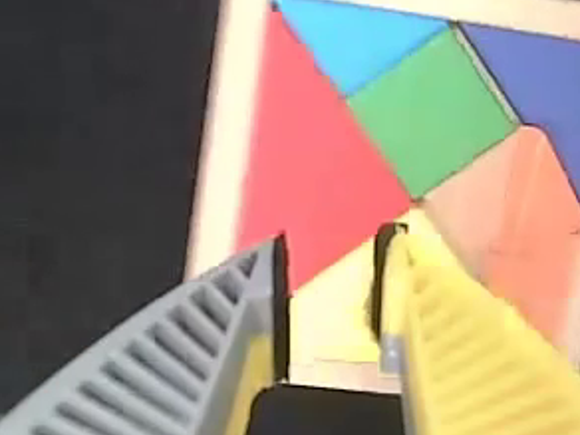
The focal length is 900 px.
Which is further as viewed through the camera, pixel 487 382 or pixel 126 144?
pixel 126 144

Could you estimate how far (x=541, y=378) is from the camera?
99mm

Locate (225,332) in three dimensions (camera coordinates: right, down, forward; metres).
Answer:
(-0.008, 0.014, 0.111)

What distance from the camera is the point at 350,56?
23.7 cm

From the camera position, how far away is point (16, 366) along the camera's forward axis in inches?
10.30

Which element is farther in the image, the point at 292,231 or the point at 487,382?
the point at 292,231

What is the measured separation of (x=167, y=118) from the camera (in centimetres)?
24.1

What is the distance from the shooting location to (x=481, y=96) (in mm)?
243

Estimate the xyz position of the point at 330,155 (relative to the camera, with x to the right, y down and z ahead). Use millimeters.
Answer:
(11, -17, 246)

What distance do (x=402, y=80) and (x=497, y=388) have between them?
0.152 m

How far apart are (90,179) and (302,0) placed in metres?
0.074

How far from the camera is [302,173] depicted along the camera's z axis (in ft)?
0.812

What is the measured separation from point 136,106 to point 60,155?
0.024m

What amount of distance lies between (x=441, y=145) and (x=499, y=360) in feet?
0.491

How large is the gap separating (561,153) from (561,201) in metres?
0.014

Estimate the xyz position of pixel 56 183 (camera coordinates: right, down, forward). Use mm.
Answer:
(-62, -9, 245)

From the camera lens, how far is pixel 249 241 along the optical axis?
0.830 feet

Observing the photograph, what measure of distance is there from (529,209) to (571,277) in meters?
0.025

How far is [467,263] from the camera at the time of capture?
0.259 m

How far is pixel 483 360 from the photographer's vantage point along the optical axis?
0.339ft
